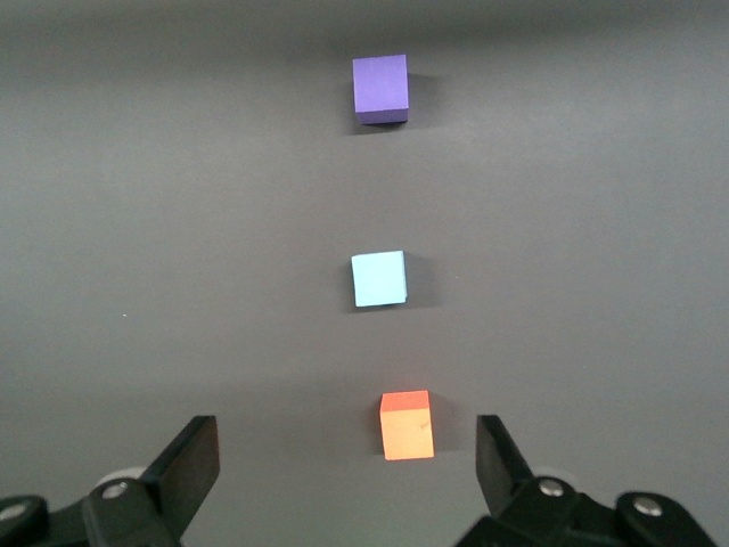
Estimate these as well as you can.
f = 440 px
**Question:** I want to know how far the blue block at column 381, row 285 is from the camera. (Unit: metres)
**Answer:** In this image, the depth of the blue block at column 381, row 285 is roughly 0.527 metres.

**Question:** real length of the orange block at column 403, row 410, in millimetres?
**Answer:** End to end, the orange block at column 403, row 410 spans about 84 millimetres.

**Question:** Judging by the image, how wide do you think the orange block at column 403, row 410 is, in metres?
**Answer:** The orange block at column 403, row 410 measures 0.059 metres across.

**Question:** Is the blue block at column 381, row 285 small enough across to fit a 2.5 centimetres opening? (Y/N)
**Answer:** N.

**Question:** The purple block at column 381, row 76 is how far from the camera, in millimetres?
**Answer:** From where the picture was taken, the purple block at column 381, row 76 is about 502 millimetres away.

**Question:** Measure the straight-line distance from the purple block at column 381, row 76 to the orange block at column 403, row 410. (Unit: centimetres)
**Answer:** Going straight from the purple block at column 381, row 76 to the orange block at column 403, row 410 covers 39.7 centimetres.

